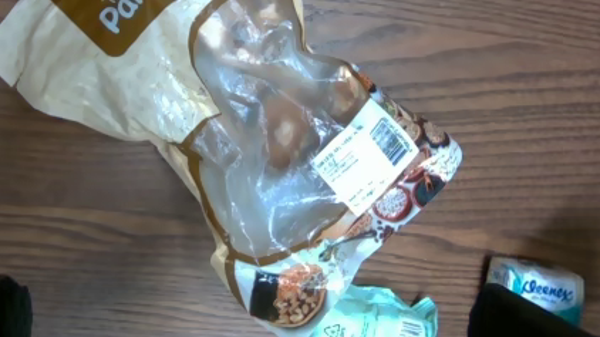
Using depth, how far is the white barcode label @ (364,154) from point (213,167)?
0.076 metres.
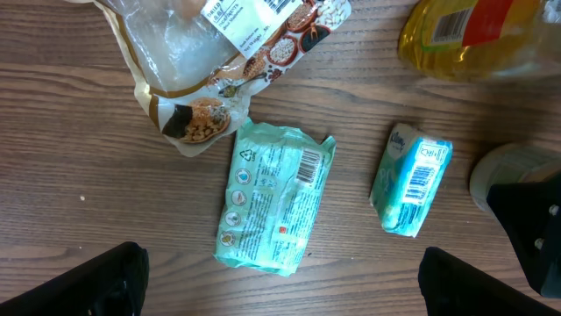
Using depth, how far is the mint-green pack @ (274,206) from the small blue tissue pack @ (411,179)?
0.103 metres.
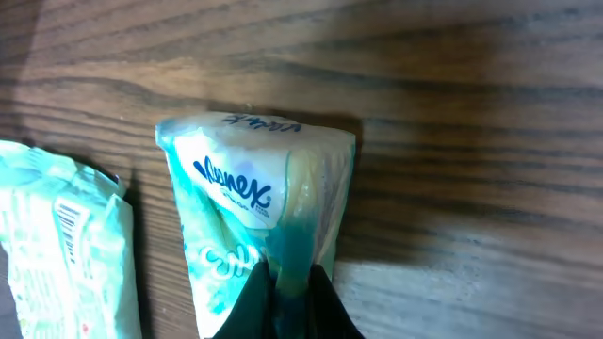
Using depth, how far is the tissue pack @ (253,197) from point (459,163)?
0.053 metres.
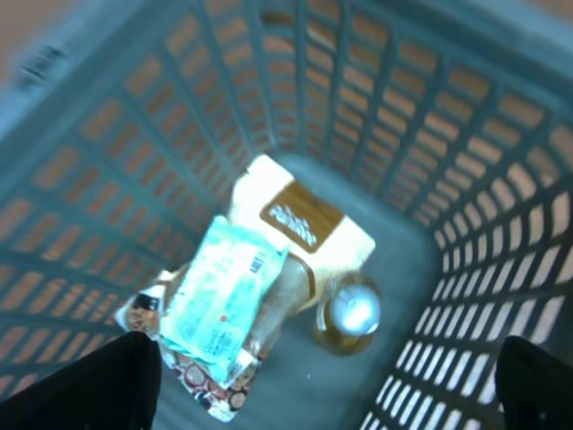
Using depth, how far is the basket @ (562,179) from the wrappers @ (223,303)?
0.274 metres.
